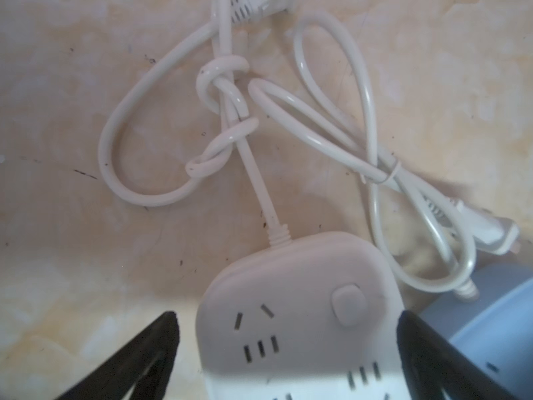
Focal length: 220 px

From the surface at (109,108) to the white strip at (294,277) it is 13.9 centimetres.
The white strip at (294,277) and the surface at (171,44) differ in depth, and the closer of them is the white strip at (294,277).
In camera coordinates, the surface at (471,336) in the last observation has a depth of 10.3 centimetres.
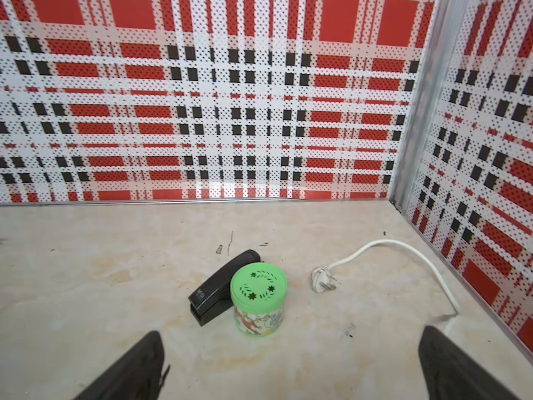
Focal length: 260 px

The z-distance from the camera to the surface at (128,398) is 8.0 centimetres.
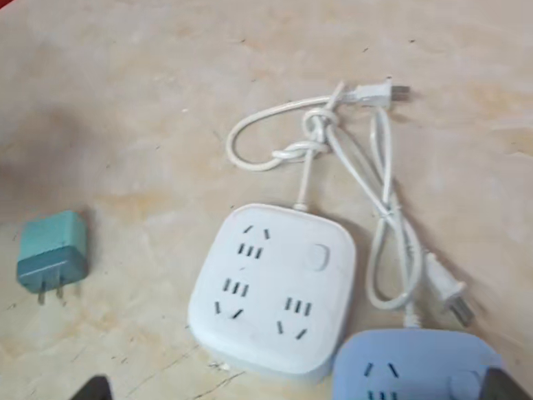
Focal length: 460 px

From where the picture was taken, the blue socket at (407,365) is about 26.9 centimetres away.
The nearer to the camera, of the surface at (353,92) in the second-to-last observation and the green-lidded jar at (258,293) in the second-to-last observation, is the green-lidded jar at (258,293) in the second-to-last observation.
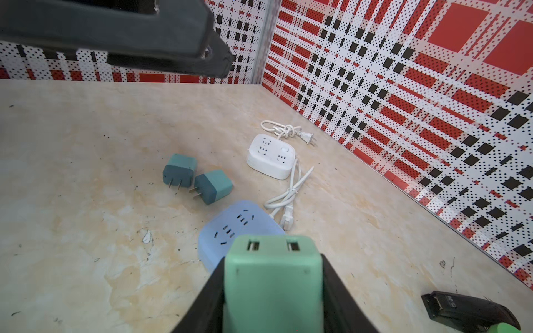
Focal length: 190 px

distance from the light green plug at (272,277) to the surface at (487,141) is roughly 61.2 centimetres
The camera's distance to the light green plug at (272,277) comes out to 7.2 centimetres.
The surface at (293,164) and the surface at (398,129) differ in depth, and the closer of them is the surface at (293,164).
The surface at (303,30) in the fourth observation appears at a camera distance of 64.2 centimetres.
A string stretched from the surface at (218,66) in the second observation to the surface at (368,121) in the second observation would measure 33.3 centimetres.
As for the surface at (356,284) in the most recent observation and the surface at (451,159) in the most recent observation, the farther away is the surface at (451,159) in the most recent observation.
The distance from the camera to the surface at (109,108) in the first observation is 14.1 centimetres.
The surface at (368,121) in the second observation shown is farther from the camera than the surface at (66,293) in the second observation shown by 19.0 centimetres.
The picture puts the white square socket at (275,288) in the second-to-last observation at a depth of 30.3 centimetres.
